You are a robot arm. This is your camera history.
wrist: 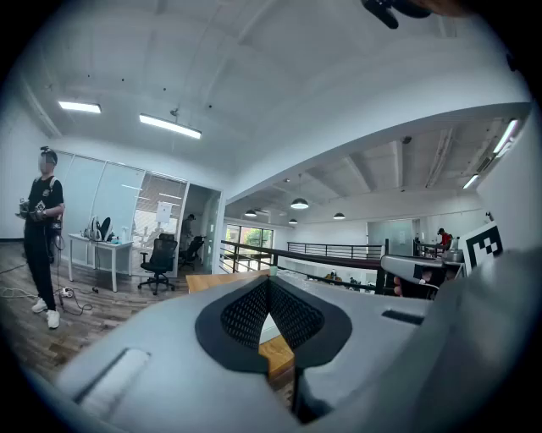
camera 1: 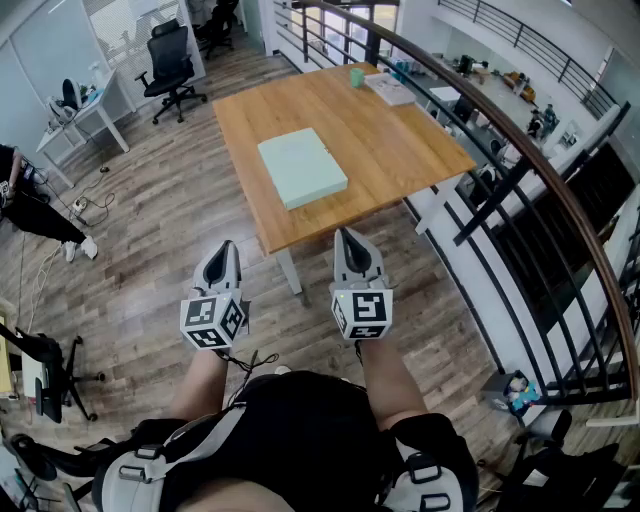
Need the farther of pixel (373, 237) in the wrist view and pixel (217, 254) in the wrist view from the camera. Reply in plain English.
Given pixel (373, 237) in the wrist view and pixel (217, 254) in the wrist view, the farther one from the lens is pixel (373, 237) in the wrist view.
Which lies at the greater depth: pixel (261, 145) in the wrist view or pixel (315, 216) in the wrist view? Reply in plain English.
Comparing pixel (261, 145) in the wrist view with pixel (315, 216) in the wrist view, the object at greater depth is pixel (315, 216) in the wrist view.
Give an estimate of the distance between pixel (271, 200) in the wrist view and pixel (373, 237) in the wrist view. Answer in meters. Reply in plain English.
The estimated distance from pixel (373, 237) in the wrist view to pixel (271, 200) in the wrist view is 6.02 m.
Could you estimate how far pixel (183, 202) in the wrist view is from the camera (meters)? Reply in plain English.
The camera depth at pixel (183, 202) in the wrist view is 2.73 m.
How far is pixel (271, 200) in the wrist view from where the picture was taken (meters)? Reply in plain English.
From where the picture was taken, pixel (271, 200) in the wrist view is about 7.21 m away.
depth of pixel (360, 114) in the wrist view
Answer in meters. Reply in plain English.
Relative to the camera, pixel (360, 114) in the wrist view sits at a depth of 1.02 m.
